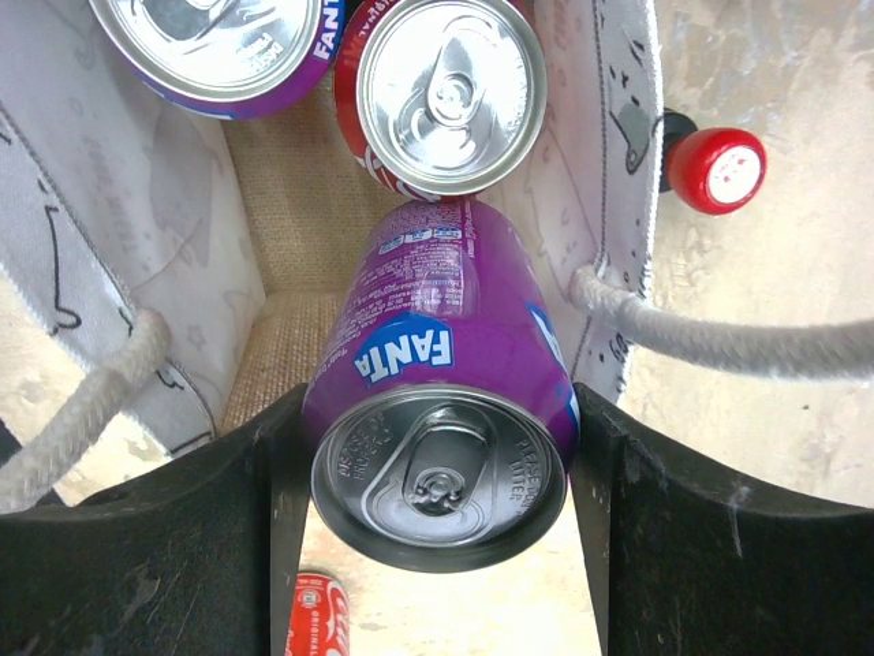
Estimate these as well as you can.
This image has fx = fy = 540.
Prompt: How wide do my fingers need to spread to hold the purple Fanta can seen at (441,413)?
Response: 5.8 cm

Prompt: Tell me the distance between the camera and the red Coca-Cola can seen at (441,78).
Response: 14.4 cm

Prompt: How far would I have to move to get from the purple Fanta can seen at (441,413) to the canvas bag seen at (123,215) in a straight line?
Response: 11.5 cm

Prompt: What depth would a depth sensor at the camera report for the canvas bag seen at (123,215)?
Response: 15.3 cm

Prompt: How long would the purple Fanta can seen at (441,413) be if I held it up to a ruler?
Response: 10.6 cm

